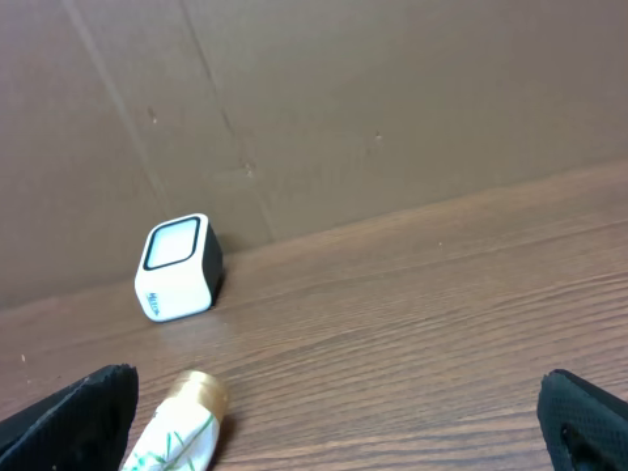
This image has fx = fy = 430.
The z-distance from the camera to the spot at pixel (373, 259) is 52 cm.
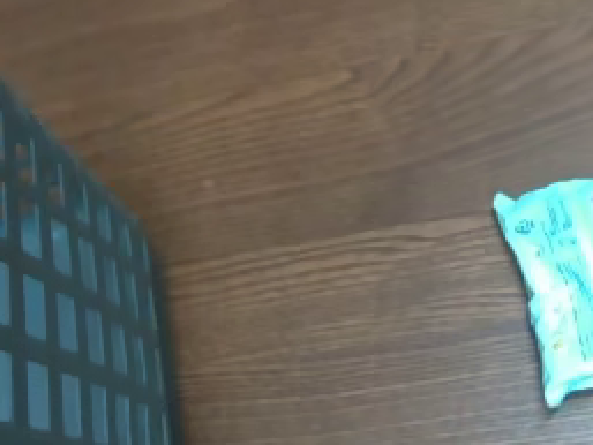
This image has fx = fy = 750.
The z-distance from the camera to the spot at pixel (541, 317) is 39 cm.
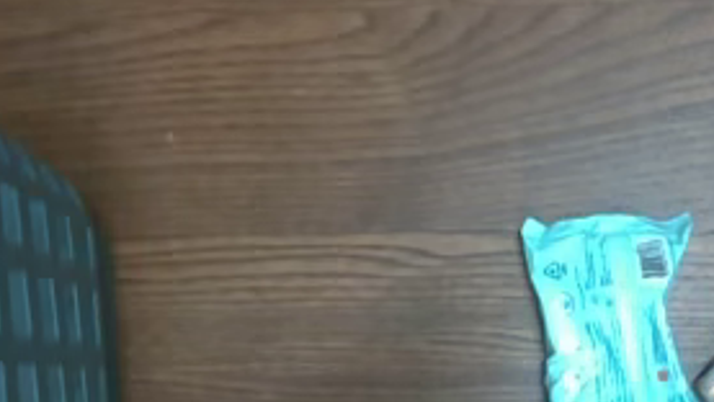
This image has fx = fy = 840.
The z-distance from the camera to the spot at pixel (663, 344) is 37 cm.
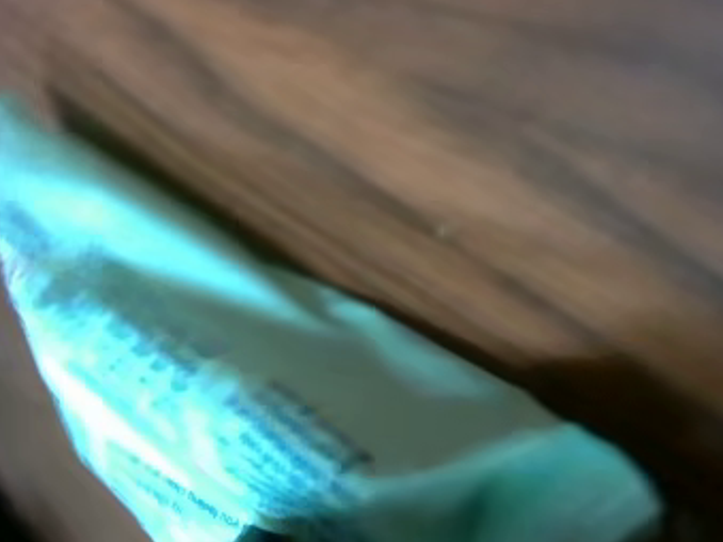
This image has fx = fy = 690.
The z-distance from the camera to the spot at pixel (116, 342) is 11 cm.
